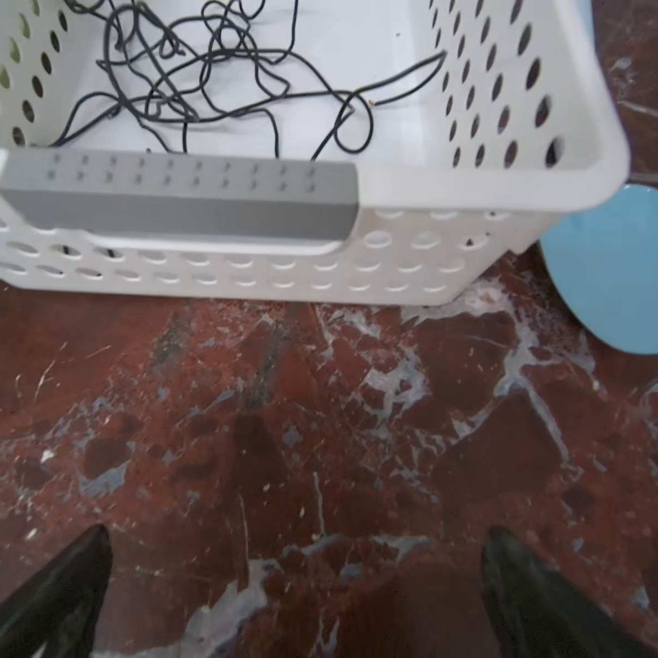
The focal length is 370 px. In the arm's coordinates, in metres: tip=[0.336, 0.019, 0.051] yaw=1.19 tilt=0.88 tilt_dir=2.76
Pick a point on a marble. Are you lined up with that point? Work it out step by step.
Marble: at (296, 453)
Spot straight below the gripper: (287, 532)
Offset right in the image ≈ 0.004 m
Offset up in the image ≈ 0.026 m
Image right, in the arm's axes = (cos(yaw), sin(yaw)) = (cos(1.19), sin(1.19)) = (0.372, 0.928)
Image up, in the arm's axes = (-sin(yaw), cos(yaw)) = (-0.928, 0.372)
Move = offset right · image right + offset up · image up = 0.004 · (0.372, 0.928) + 0.026 · (-0.928, 0.372) = (-0.023, 0.013) m
Target = tip + move = (0.336, 0.019) + (-0.023, 0.013) = (0.313, 0.032) m
Length of the move = √((-0.023)² + 0.013²) = 0.026 m
Lined up (within 0.02 m)? 0.026 ≥ 0.02, so no
